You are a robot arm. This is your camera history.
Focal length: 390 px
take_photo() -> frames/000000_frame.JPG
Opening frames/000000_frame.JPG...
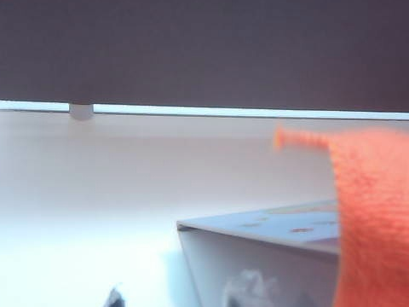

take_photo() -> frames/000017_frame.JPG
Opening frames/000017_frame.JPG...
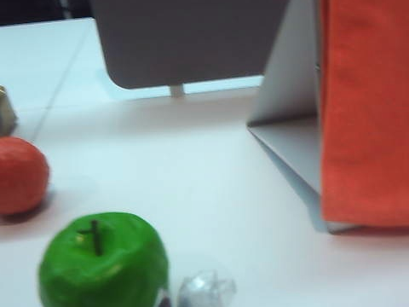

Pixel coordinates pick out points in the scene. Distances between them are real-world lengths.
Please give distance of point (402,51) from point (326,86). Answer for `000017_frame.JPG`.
0.061 metres
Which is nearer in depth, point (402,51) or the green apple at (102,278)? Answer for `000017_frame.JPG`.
the green apple at (102,278)
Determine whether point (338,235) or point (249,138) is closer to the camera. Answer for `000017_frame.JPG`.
point (338,235)
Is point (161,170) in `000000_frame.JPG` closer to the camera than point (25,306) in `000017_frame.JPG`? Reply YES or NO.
NO
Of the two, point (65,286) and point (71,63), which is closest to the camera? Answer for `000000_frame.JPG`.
point (65,286)
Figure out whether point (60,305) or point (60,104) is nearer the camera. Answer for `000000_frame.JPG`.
point (60,305)
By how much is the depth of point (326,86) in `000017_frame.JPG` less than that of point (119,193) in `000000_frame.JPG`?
0.053 metres
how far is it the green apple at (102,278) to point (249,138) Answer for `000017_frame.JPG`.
0.305 metres
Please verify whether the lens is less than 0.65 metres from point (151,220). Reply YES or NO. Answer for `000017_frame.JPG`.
YES
